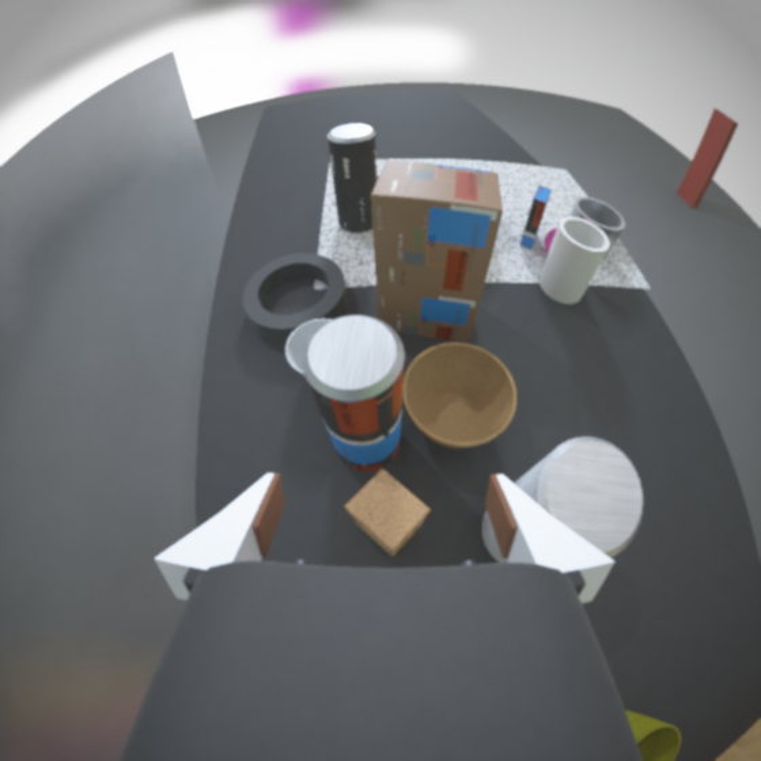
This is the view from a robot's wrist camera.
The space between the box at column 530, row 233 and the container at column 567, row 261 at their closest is 0.038 m.
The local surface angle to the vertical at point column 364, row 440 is 0 deg.
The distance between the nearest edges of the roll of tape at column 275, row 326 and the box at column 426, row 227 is 0.039 m.
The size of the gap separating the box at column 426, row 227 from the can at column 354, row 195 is 0.102 m.
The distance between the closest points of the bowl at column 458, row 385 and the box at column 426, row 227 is 0.033 m.
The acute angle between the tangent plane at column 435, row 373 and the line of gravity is 33 deg.
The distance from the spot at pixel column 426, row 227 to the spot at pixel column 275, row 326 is 0.171 m.
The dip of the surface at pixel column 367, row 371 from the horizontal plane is 0 deg.
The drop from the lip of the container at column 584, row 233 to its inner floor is 0.073 m.
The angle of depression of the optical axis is 60 deg.
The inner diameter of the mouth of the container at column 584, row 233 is 0.049 m.
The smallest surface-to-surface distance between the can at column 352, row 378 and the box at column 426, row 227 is 0.089 m.
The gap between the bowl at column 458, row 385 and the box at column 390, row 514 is 0.048 m.
